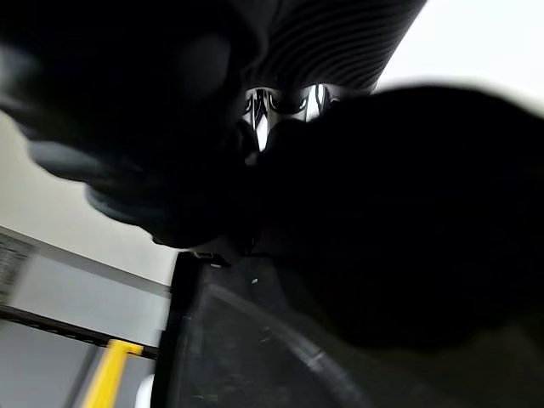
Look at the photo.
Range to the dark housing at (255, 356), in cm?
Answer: about 6.5 cm
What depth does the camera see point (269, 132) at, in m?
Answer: about 0.081 m
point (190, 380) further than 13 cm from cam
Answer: nope
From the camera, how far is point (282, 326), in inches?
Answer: about 2.7 in
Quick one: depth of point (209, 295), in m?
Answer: about 0.079 m
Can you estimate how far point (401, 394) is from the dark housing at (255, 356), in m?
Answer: about 0.034 m
